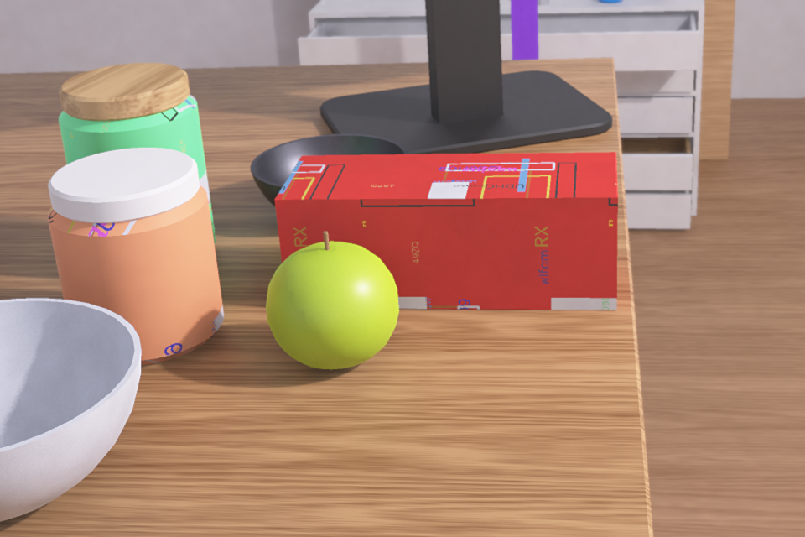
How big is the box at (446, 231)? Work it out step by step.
True size ~ 19.6 cm
Endpoints: (278, 231), (617, 231)
Size in pixels = 617 - 278 = 339 px
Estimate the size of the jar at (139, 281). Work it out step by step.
True size ~ 12.5 cm
Endpoints: (118, 150), (153, 362)
Size in pixels = sqrt((153 - 118)**2 + (362 - 150)**2) = 215 px
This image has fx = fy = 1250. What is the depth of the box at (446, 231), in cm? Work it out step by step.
Distance from the camera = focal length * true size / size in pixels = 1250 * 19.6 / 339 = 72.3 cm
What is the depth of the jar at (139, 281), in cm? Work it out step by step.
Distance from the camera = focal length * true size / size in pixels = 1250 * 12.5 / 215 = 72.7 cm
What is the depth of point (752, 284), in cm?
243.1
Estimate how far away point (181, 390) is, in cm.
67.5
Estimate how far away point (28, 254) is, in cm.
85.8
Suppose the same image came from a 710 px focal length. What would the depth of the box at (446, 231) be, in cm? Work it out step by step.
Distance from the camera = focal length * true size / size in pixels = 710 * 19.6 / 339 = 41.1 cm
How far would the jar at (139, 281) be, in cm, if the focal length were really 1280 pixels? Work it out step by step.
Distance from the camera = focal length * true size / size in pixels = 1280 * 12.5 / 215 = 74.4 cm
